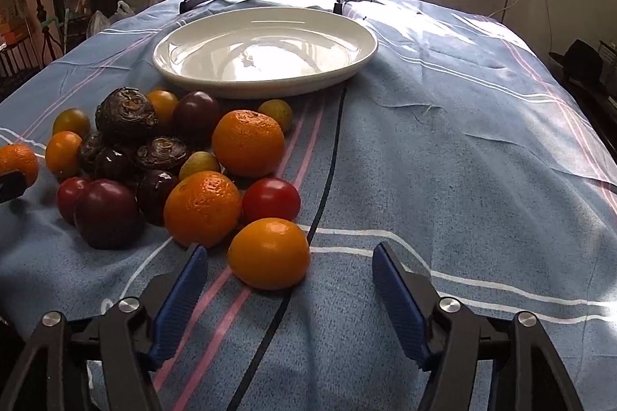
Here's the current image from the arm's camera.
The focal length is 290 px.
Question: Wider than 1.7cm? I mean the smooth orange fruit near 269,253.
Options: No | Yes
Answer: Yes

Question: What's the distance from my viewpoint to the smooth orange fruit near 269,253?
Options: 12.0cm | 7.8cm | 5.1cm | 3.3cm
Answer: 12.0cm

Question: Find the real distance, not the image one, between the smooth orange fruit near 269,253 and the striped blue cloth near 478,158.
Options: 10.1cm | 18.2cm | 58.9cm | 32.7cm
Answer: 18.2cm

